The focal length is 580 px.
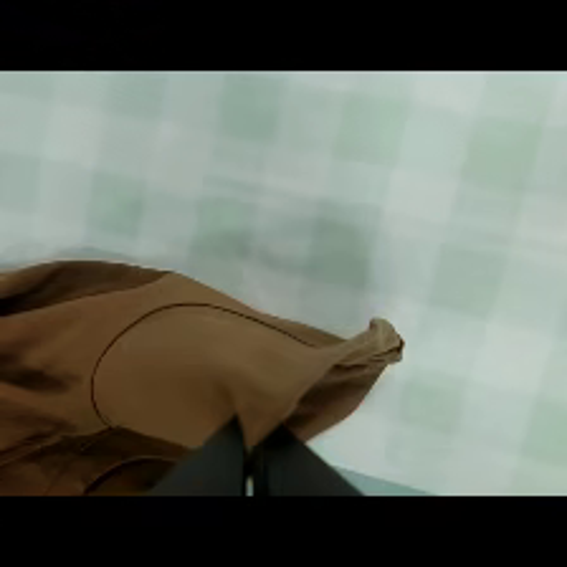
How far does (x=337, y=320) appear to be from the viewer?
1.229ft

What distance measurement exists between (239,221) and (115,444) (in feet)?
0.54

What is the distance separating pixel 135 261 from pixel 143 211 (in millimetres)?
35

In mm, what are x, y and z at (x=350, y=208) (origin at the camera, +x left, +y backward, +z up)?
(-66, -364, 67)

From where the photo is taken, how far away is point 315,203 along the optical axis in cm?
36.8

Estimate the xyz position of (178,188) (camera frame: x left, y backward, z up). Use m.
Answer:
(0.045, -0.383, 0.084)

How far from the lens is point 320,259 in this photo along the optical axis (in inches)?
14.63

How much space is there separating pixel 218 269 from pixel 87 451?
0.15 m

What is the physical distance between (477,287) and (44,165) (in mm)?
296

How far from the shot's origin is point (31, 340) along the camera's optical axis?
1.227ft

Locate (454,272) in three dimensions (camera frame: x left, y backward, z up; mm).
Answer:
(-128, -357, 26)

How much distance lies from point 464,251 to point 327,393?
0.12 m

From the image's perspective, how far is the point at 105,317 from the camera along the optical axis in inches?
14.31

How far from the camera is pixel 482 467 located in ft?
1.21

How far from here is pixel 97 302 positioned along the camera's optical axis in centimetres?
36.5

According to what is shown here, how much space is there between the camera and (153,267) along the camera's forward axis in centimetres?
39.5

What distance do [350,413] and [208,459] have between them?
0.24 m

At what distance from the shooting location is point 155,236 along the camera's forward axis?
391mm
